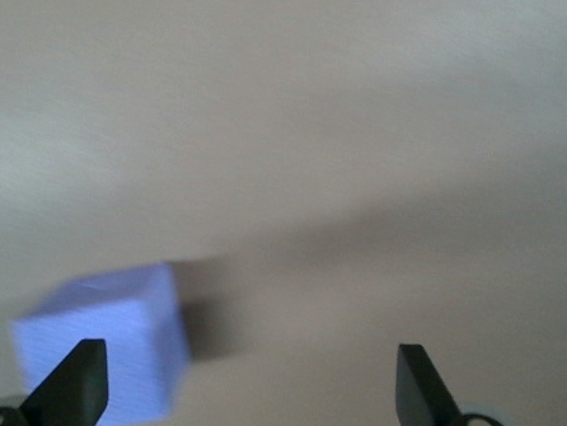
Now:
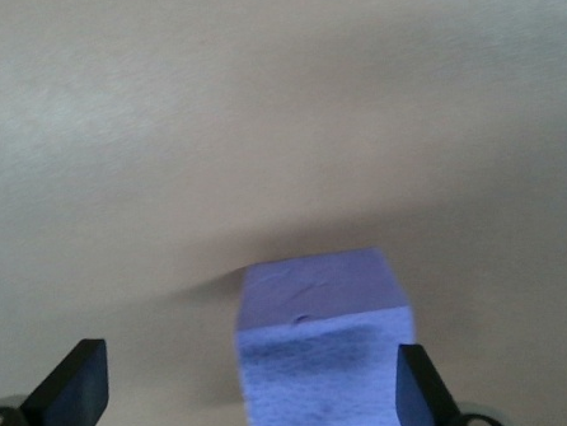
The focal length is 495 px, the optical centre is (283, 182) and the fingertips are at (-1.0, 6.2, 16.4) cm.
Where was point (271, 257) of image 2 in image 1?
[84, 272]
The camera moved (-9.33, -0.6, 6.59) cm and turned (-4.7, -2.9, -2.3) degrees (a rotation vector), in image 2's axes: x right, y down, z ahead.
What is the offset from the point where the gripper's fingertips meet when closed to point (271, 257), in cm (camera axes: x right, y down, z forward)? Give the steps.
In image 1: (84, 272)
Lens distortion: small
Corrected for the turn = (84, 272) rotated by (4.7, 2.9, 2.3) degrees = (112, 222)
Parallax in x = 112 - 271 = -159 px
Pixels from centre = 112 - 283 = -171 px
Depth = (focal length * move right - pixels from centre * move ahead) / parallax = (495 * (-9.33) - (-171) * 6.59) / (-159) = (-4618.35 - (-1126.89)) / (-159) = -3491.46 / (-159) = 22.0 cm
Right of the camera = (x - centre x) * depth / focal length = (271 - 283) * 22.0 / 495 = -0.5 cm
Down from the camera = (y - centre y) * depth / focal length = (257 - 182) * 22.0 / 495 = 3.3 cm
Offset = (right, down, depth) - fingertips = (-0.5, 3.3, 22.0) - (-1.0, 6.2, 16.4) = (0.5, -2.9, 5.6) cm
Would the fingertips close on that exact spot? no
